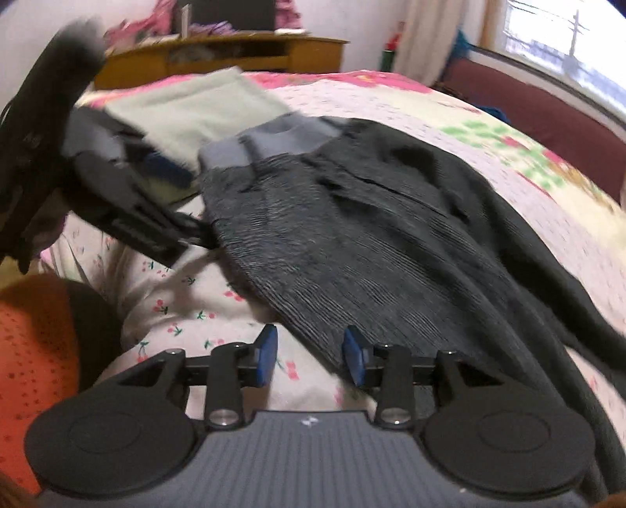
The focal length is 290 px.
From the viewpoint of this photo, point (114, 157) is 0.139 m away.
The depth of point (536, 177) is 0.475 m.
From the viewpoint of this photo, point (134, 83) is 0.963 m away.
